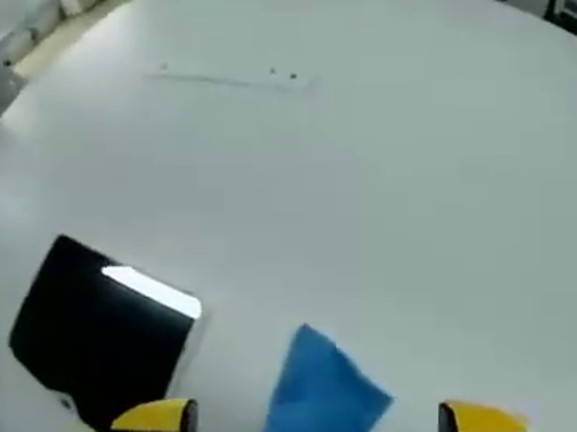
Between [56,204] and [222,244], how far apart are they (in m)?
0.263

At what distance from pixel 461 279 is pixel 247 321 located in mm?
191

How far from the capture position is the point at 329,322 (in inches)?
10.31

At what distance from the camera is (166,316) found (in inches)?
10.77

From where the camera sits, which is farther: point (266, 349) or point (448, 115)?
point (448, 115)

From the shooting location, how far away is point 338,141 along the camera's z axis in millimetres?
367

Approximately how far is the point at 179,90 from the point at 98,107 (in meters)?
0.157

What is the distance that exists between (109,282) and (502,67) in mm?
639

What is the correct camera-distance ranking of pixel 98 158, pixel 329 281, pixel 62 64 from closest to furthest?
pixel 329 281 → pixel 98 158 → pixel 62 64

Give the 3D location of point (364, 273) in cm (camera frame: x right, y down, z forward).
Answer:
(6.5, 4.9, 28.1)

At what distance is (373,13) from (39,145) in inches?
25.70

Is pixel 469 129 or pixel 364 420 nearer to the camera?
pixel 364 420

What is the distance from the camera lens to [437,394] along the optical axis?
0.218 m

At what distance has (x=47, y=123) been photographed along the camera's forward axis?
1.624 feet

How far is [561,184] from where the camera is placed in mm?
311

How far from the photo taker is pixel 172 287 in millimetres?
289

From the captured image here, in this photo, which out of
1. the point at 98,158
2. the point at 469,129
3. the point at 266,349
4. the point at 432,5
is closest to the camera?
the point at 266,349

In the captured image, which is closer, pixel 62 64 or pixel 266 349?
pixel 266 349

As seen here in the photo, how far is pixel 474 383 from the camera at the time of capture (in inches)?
8.57

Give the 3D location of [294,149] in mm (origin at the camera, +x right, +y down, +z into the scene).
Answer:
(6, -74, 367)

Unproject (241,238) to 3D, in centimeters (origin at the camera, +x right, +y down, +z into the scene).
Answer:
(-4.4, 2.1, 31.3)

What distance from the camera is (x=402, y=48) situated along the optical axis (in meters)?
0.472

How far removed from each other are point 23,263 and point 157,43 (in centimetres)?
47.3
